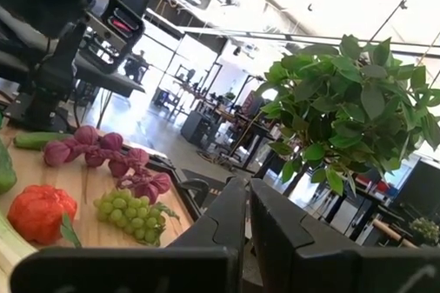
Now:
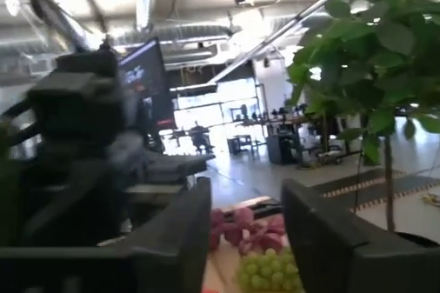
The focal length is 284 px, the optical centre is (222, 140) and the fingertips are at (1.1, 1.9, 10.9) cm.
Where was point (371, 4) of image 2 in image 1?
[373, 64]
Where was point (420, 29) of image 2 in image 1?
[389, 108]
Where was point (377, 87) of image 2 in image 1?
[332, 127]
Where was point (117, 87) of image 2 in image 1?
out of view
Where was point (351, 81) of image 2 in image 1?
[320, 108]
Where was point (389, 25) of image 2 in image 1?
[373, 89]
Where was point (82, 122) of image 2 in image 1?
out of view
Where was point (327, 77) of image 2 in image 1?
[300, 93]
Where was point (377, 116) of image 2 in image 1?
[311, 149]
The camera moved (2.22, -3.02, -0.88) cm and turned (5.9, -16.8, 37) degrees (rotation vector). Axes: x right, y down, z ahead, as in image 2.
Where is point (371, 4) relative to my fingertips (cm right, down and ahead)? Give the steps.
In image 1: (373, 64)
Lens distortion: small
Corrected for the turn = (373, 64) rotated by (-5.9, 16.8, -37) degrees = (400, -32)
Disparity in y = -32 - 4 = -36 px
Pixels from centre = -32 - 140 = -172 px
Depth = (focal length × move down - pixels from centre × move ahead) / disparity = (284 × (-3.02) - (-172) × (-0.88)) / (-36) = (-857.68 - 151.36) / (-36) = -1009.04 / (-36) = 28.0 cm
Right of the camera ≈ 14.9 cm
Down from the camera ≈ -13.6 cm
From the fingertips = (right, down, depth) - fingertips = (14.9, -13.6, 28.0) - (1.1, 1.9, 10.9) = (13.8, -15.5, 17.1) cm
Is that point where the fingertips would close? no
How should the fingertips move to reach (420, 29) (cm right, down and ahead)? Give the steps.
In image 1: (389, 108)
Lens distortion: small
Corrected for the turn = (389, 108) rotated by (-5.9, 16.8, -37) degrees = (454, -10)
Disparity in y = -10 - 29 = -39 px
Pixels from centre = -10 - 140 = -150 px
Depth = (focal length × move down - pixels from centre × move ahead) / disparity = (284 × (-3.02) - (-150) × (-0.88)) / (-39) = (-857.68 - 132) / (-39) = -989.68 / (-39) = 25.4 cm
Right of the camera ≈ 18.0 cm
Down from the camera ≈ -10.1 cm
From the fingertips = (right, down, depth) - fingertips = (18.0, -10.1, 25.4) - (1.1, 1.9, 10.9) = (16.9, -12.0, 14.5) cm
Is that point where the fingertips would close? no
